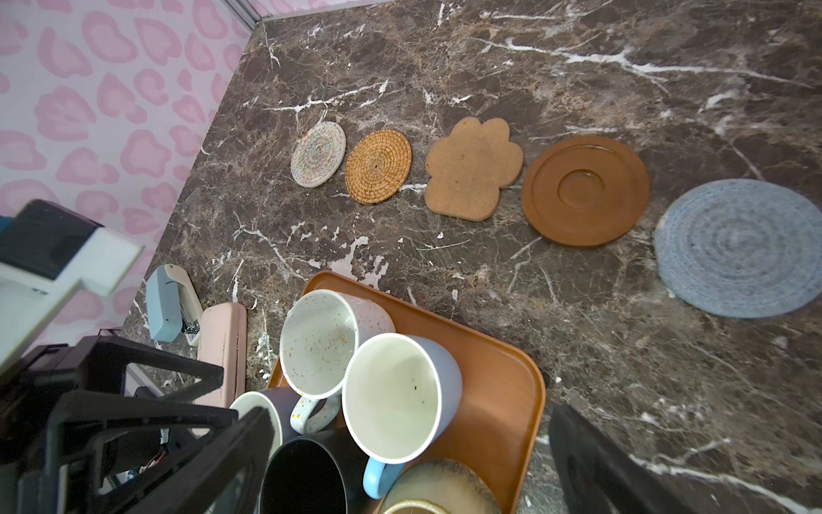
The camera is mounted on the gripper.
Describe the move, relative to the hand, that would put the fingertips at the black mug at (x=315, y=470). In millimetres, please. A rough figure will do. Say it as you would aloud. -> Left: eighty-three millimetres, down: one hundred ninety-one millimetres, forward: ninety-two millimetres.
